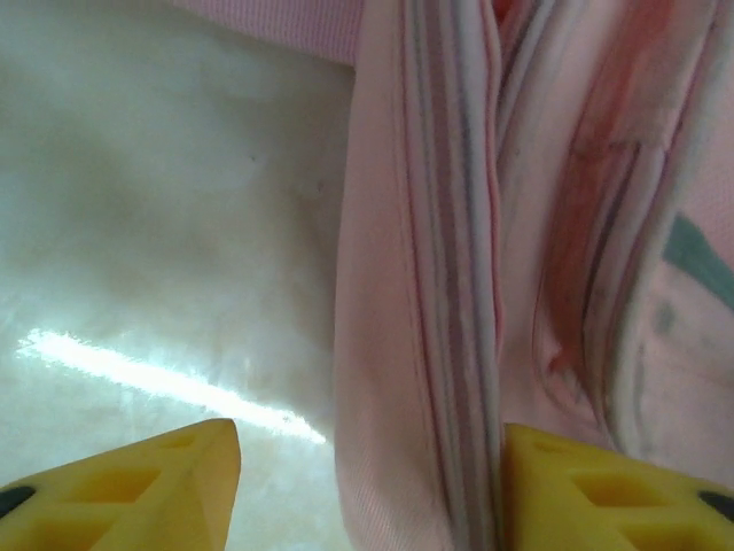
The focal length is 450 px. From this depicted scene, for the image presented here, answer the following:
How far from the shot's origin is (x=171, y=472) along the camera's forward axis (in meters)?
0.070

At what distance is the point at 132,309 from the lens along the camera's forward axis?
12.3cm

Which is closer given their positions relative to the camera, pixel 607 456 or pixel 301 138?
pixel 607 456

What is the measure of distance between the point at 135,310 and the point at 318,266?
0.176ft

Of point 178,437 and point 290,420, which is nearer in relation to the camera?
point 178,437

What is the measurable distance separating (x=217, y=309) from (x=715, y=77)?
0.553 ft

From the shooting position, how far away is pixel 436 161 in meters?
0.069

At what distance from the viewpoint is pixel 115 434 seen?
0.132 meters

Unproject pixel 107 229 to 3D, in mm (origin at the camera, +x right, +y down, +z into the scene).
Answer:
(-65, -13, 115)

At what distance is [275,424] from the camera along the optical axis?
0.506ft

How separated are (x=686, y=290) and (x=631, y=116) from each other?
8.2cm

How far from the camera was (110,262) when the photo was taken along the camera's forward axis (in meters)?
0.118

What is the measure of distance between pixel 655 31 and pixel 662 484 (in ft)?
0.448

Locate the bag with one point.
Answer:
(424, 287)

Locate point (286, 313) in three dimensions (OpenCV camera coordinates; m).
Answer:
(-0.023, 0.011, 0.143)

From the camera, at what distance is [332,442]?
166 millimetres

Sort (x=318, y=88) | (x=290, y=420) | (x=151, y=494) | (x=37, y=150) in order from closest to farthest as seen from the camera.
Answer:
(x=151, y=494), (x=37, y=150), (x=318, y=88), (x=290, y=420)

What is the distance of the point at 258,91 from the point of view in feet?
0.392
